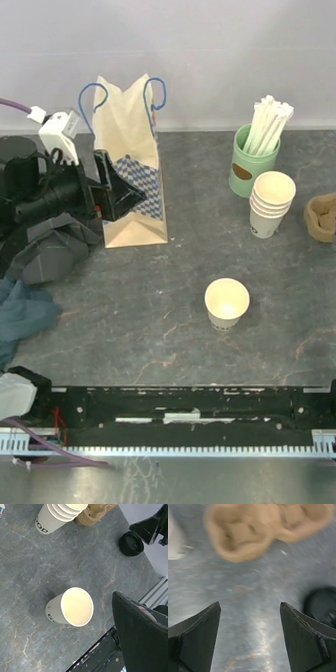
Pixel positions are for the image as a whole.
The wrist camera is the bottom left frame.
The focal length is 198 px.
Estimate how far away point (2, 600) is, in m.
0.480
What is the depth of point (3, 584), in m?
0.492
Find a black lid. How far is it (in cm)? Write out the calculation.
Position in the image: (131, 543)
Opposite edges: (124, 534), (136, 555)
Apparent size = sqrt((136 - 124)**2 + (555 - 534)**2) = 24 px
Actual size ~ 9.1 cm
Distance from the camera = focal length * actual size / apparent size = 198 * 9.1 / 24 = 75.1 cm
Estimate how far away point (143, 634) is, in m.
0.094
